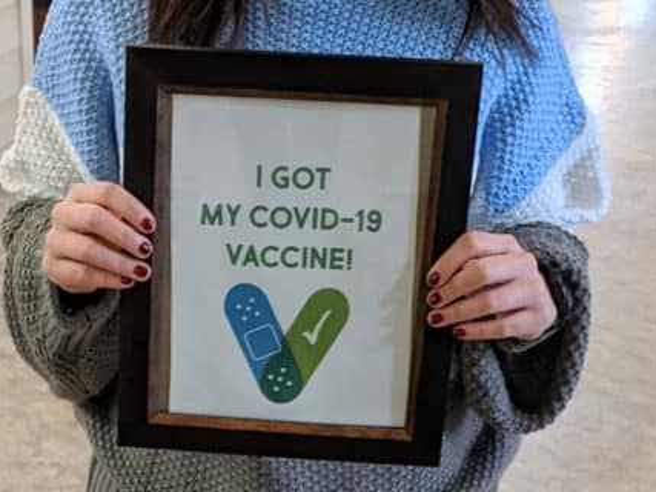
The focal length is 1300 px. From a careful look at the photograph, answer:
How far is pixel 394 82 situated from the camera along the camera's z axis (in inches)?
27.0

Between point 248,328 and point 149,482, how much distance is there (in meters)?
0.17

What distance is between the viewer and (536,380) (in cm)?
82

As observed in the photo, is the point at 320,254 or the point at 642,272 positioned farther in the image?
the point at 642,272

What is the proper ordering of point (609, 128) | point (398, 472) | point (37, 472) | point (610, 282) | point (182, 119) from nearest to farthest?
point (182, 119) < point (398, 472) < point (37, 472) < point (610, 282) < point (609, 128)

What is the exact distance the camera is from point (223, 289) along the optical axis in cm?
74

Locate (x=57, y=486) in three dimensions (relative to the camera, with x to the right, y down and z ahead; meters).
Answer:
(-0.36, 0.32, 1.70)

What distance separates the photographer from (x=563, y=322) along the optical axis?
797 mm

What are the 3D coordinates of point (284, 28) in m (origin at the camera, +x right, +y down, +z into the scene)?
(-0.03, -0.13, 0.77)

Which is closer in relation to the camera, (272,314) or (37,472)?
(272,314)

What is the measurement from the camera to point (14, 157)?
2.72 feet

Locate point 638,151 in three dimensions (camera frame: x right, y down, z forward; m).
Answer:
(0.67, -0.20, 2.83)

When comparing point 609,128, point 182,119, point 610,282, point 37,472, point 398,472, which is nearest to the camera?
point 182,119

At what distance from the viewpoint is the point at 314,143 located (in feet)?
2.31

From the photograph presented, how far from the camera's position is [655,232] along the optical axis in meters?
2.47

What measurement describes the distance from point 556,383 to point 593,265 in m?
1.56

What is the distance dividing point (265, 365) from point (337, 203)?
11 cm

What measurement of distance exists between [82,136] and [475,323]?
0.88ft

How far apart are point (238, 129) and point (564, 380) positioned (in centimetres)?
27

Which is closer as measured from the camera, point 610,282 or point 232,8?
point 232,8

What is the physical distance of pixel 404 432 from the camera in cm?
75

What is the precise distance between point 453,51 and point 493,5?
36mm

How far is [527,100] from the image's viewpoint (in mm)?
802
